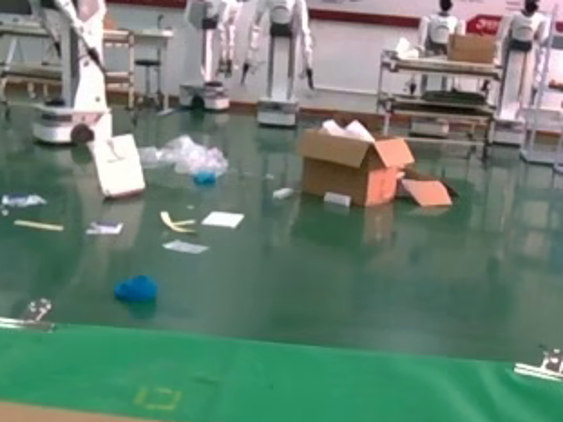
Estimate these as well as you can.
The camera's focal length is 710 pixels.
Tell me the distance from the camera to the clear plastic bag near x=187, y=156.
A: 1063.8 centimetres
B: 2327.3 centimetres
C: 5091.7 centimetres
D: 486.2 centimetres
D: 486.2 centimetres
